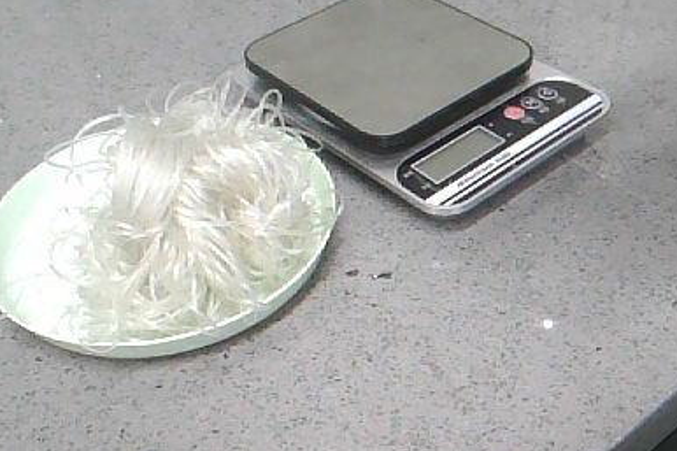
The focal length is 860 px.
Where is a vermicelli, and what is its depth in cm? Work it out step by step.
Pixel: (188, 207)
Opposite edges: (153, 115), (220, 322)
Apparent span = √((220 − 153)² + (322 − 115)²) = 218 px
Real span ≈ 10.1 cm
Distance from the camera = focal length × real span ÷ apparent span = 860 × 10.1 ÷ 218 = 39.8 cm
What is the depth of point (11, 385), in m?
0.404
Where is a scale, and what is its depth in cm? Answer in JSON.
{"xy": [416, 93], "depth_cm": 49.4}
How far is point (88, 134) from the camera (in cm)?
54.6
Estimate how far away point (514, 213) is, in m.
0.473
